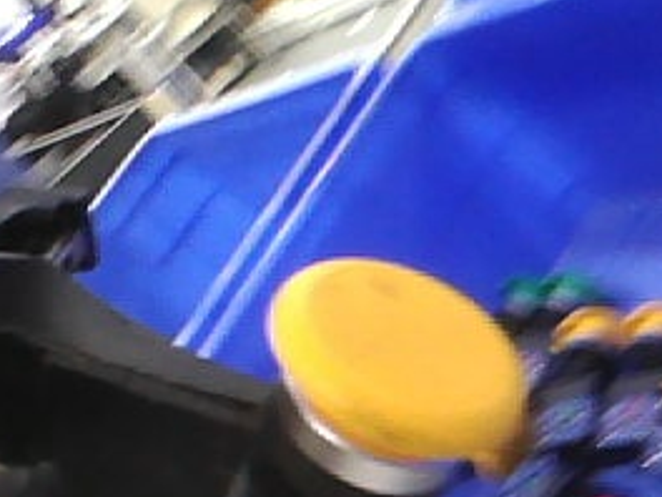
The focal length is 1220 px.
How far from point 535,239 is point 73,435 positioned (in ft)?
1.90

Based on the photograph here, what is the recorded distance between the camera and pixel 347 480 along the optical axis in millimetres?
159

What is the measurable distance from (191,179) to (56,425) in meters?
0.97

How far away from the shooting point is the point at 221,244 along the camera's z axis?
116.3 centimetres

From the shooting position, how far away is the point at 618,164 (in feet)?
2.40

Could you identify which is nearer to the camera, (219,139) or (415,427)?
(415,427)

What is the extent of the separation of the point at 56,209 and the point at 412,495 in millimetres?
100

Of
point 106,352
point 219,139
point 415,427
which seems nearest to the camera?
point 415,427

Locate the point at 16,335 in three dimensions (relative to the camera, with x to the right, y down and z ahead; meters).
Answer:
(-0.047, 0.013, 0.187)

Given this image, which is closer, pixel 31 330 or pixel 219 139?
pixel 31 330

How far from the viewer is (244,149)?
3.455 feet

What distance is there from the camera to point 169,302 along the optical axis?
45.37 inches

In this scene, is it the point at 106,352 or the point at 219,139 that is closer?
the point at 106,352

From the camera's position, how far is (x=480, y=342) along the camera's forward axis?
0.546ft

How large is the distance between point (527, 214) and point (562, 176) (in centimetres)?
3.5

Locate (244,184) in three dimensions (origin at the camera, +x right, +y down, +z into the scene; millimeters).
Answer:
(-79, -58, 1118)

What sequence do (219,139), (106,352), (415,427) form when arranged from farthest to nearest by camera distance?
(219,139) → (106,352) → (415,427)

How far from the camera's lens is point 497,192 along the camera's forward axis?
28.98 inches

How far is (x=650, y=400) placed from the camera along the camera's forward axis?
22.50 inches

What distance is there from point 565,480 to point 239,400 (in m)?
0.43

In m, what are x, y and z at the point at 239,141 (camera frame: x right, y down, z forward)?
(-0.078, -0.091, 1.048)

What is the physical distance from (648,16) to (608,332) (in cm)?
16.0

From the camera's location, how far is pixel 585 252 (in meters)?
0.72
